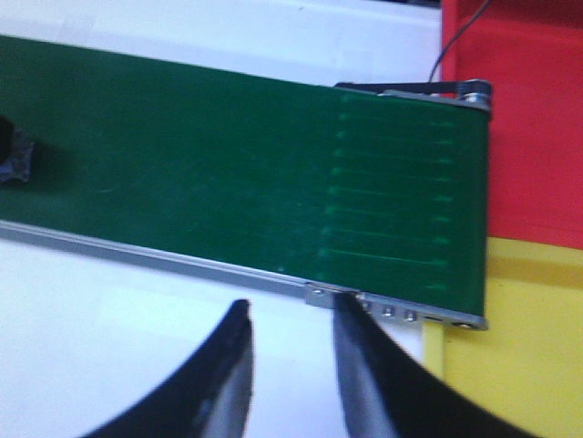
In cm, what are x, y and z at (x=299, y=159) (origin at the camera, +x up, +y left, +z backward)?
(3.4, -0.7, -31.5)

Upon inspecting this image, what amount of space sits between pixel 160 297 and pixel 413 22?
35.2 cm

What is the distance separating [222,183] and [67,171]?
4.26 inches

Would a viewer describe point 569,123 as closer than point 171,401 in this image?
No

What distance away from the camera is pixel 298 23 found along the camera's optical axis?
449 millimetres

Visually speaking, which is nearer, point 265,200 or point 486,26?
point 265,200

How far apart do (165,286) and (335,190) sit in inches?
6.17

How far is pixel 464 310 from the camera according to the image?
0.276m

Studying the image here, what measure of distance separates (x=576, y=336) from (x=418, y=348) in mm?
117

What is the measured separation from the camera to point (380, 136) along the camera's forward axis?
32.0 cm

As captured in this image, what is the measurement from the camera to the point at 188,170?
1.024 ft

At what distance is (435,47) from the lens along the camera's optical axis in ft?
1.428

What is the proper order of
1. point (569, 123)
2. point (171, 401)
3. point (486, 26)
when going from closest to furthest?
point (171, 401)
point (569, 123)
point (486, 26)

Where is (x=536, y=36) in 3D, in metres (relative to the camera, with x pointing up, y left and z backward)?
(0.165, -0.238, -0.436)

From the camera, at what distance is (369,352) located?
8.3cm

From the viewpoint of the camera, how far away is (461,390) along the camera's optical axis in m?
0.323

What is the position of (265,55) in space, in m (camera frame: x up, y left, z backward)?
(0.148, 0.022, -0.434)

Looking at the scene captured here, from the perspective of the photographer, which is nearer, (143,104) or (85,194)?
(85,194)

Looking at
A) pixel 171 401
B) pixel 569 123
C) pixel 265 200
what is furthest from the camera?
pixel 569 123

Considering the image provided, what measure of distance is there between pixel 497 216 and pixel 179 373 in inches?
13.69

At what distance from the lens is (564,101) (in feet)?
1.344

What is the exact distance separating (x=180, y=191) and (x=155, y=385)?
0.472ft

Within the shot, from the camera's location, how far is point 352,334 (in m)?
0.091
